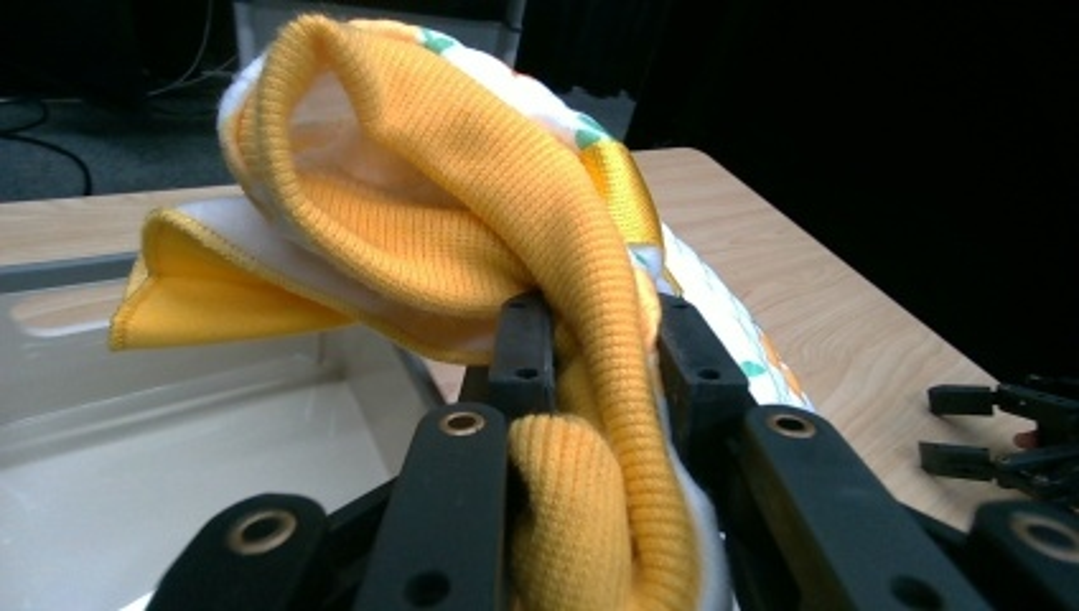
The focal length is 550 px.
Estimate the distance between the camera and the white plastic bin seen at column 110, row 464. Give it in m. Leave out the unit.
0.252
